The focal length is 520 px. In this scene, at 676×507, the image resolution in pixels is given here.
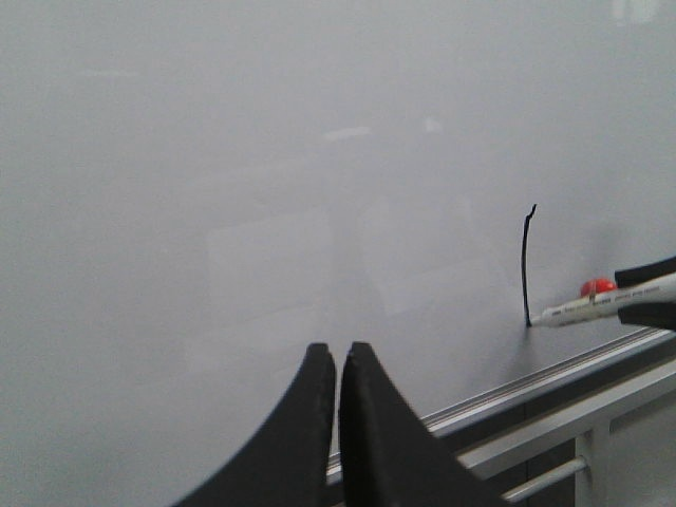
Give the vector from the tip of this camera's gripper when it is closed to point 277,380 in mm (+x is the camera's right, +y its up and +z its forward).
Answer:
(-36, -56, 196)

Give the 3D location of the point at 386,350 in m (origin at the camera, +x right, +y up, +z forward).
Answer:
(0.031, -0.076, 0.337)

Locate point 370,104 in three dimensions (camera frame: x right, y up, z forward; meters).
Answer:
(0.018, 0.072, 0.292)

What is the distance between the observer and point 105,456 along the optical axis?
28.4 cm

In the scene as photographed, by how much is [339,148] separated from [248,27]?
7.7 cm

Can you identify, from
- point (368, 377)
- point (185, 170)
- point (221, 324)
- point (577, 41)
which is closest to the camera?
point (368, 377)

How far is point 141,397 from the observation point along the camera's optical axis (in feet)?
0.928

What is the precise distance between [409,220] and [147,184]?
15.1 cm

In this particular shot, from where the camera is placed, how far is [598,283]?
34.9cm

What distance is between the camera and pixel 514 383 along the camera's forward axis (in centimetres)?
39.0

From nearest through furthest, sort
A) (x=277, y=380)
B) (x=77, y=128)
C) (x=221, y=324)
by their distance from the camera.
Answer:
(x=77, y=128)
(x=221, y=324)
(x=277, y=380)

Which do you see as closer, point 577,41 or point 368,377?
point 368,377

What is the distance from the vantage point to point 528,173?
347mm

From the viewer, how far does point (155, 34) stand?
0.244m

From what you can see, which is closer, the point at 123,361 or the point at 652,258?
the point at 123,361

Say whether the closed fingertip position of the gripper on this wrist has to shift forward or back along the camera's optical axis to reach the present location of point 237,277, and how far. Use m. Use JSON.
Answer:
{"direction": "forward", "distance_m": 0.170}

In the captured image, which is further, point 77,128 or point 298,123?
point 298,123

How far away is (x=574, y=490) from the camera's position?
46.9 cm

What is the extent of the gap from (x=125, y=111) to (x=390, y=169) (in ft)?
0.475

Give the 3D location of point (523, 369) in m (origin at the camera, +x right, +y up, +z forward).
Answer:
(0.138, -0.102, 0.391)

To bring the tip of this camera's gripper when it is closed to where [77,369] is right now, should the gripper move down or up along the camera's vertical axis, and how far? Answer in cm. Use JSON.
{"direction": "down", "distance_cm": 3.6}

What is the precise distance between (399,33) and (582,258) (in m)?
0.217

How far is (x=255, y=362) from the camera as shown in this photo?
0.995 feet

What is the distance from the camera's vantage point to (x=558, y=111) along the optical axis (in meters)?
0.344

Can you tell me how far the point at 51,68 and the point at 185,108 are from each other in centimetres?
5.8

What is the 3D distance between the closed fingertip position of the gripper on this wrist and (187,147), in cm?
17.9
